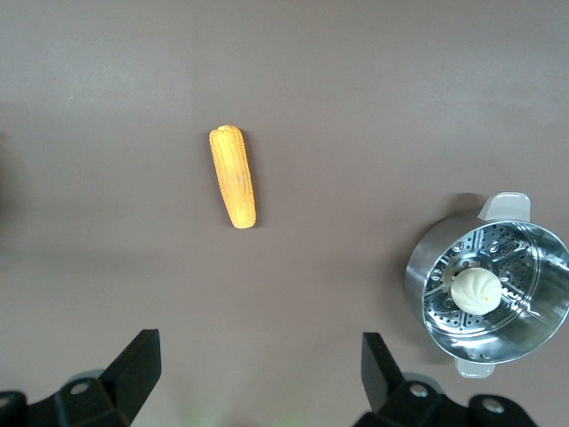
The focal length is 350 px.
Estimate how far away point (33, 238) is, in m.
0.56
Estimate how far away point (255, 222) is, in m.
0.56
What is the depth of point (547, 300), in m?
0.56
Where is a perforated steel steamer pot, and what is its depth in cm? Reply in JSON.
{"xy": [460, 330], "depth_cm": 61.4}
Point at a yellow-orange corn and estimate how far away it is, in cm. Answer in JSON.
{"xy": [234, 176], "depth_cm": 50.3}
